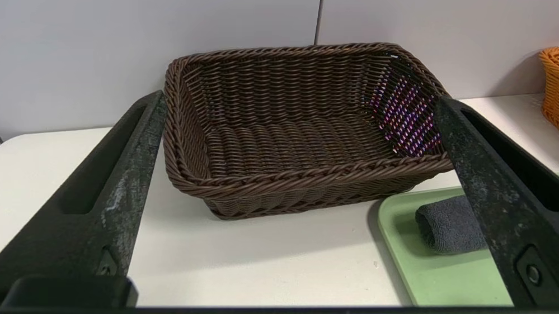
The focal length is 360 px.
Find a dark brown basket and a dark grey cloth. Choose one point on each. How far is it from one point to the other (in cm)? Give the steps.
Dark brown basket: pixel (300, 130), depth ≈ 47.1 cm
Dark grey cloth: pixel (452, 234), depth ≈ 32.7 cm
Offset in the image plane ≈ 15.6 cm
Depth offset = 47.1 - 32.7 = 14.4 cm
Distance = sqrt(offset in the image plane^2 + depth offset^2) = sqrt(15.6^2 + 14.4^2) = 21.2 cm
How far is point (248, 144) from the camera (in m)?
0.444
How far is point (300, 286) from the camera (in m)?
0.328
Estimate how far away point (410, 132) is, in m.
0.429
